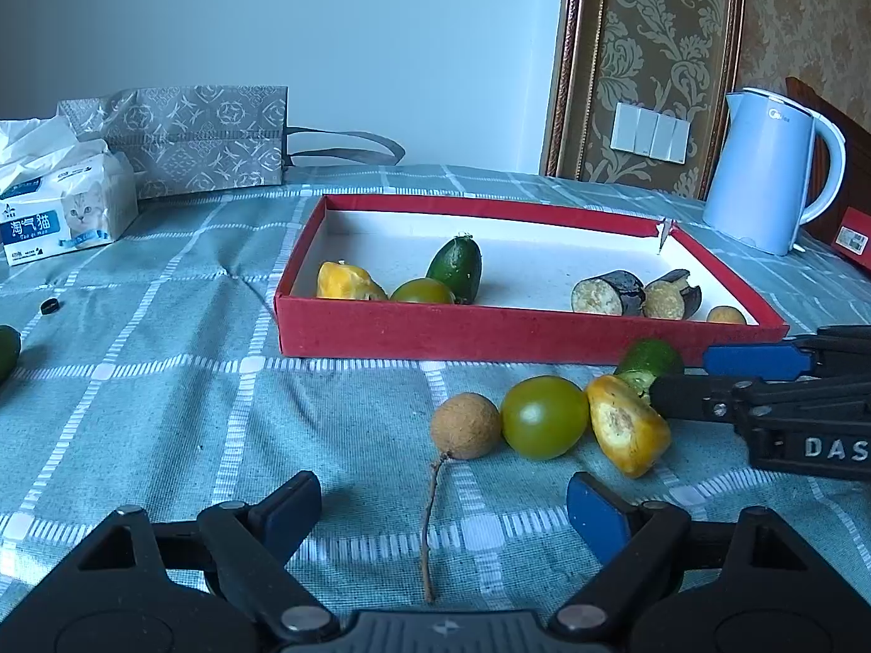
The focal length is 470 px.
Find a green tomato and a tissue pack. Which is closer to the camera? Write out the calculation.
Green tomato: at (545, 412), depth ≈ 17.3 cm
Tissue pack: at (84, 204), depth ≈ 30.6 cm
Depths: 17.3 < 30.6
Closer to the camera: green tomato
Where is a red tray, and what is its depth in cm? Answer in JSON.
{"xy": [539, 250], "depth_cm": 37.5}
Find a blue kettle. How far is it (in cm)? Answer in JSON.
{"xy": [756, 201], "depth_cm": 52.5}
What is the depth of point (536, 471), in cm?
17.9
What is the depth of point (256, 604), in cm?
6.2
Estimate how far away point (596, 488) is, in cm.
12.0
